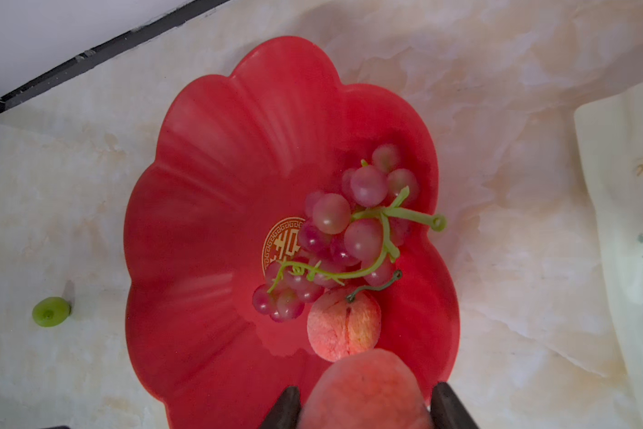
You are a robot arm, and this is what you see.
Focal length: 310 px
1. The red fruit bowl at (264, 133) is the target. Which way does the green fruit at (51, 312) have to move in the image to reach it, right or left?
right
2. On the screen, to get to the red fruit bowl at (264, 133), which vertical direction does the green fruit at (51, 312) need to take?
up
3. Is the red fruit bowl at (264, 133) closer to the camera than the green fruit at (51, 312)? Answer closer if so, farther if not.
closer
